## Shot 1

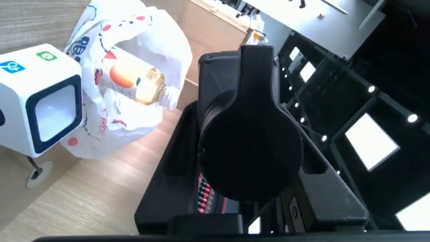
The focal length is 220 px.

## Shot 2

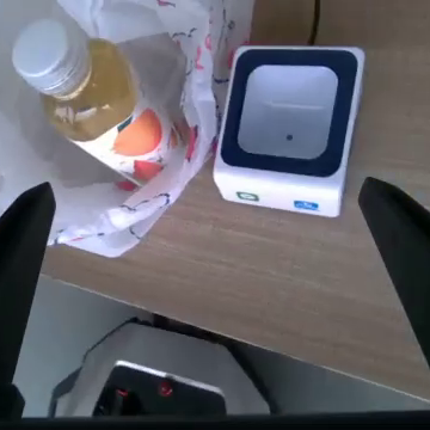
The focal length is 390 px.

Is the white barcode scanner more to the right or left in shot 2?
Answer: Right.
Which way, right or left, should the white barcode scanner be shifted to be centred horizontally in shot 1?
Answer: Right.
